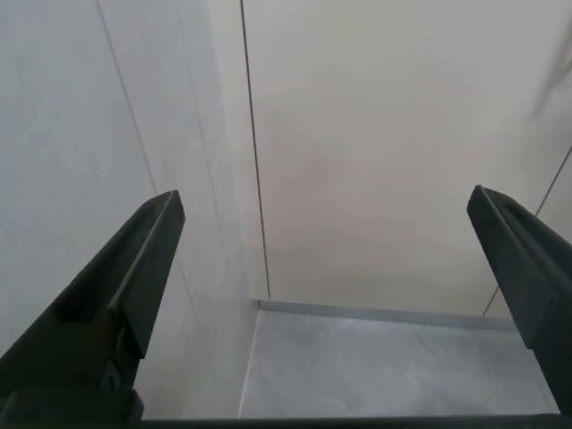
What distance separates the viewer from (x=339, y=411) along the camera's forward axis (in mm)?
721

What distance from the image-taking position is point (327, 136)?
0.607 meters

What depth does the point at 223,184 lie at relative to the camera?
61.2 centimetres

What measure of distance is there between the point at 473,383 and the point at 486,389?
26mm

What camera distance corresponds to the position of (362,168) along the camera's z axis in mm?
638

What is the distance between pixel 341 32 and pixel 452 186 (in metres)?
0.311

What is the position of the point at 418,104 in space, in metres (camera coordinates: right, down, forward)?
(0.192, -0.159, 0.554)

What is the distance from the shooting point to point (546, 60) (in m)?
0.494

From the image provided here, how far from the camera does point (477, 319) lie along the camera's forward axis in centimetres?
86.2

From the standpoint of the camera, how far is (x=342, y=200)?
0.687 meters

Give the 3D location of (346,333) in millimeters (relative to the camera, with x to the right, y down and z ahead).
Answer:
(132, 258, 840)

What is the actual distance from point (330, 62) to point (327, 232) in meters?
0.322

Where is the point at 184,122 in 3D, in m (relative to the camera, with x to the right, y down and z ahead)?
(-0.114, -0.104, 0.442)

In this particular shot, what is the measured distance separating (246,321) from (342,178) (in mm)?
339

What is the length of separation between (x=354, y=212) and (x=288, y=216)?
121mm

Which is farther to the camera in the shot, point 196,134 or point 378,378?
point 378,378

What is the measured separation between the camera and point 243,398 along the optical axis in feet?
2.419

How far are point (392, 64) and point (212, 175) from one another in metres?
0.290

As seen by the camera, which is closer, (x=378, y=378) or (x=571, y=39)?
(x=571, y=39)

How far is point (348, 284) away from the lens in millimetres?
845

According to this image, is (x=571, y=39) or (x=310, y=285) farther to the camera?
(x=310, y=285)
